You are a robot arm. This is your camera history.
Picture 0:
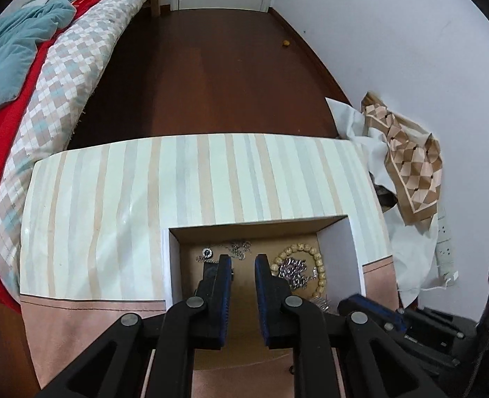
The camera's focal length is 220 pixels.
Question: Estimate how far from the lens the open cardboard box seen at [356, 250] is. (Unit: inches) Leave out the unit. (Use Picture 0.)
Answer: 7.3

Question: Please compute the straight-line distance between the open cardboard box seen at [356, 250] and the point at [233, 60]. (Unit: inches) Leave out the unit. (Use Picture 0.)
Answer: 48.4

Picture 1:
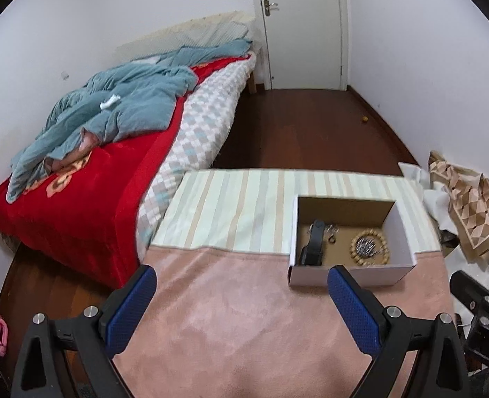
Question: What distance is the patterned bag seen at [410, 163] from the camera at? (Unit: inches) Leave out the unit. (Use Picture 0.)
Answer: 22.8

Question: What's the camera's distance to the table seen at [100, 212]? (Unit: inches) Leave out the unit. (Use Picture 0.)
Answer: 8.7

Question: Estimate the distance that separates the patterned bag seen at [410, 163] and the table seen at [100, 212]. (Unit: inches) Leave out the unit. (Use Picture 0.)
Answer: 33.6

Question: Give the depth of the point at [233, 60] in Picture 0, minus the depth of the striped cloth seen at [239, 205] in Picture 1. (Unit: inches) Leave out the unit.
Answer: 25.1

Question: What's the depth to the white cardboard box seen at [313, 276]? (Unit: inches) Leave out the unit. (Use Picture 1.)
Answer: 10.2

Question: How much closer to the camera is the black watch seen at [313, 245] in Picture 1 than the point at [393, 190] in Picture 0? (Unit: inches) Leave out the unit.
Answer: 12.9

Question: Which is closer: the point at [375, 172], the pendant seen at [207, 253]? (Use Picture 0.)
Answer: pendant seen at [207, 253]

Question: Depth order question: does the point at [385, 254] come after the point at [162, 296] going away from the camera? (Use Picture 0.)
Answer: yes

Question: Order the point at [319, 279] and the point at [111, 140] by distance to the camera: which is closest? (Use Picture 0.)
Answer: point at [319, 279]

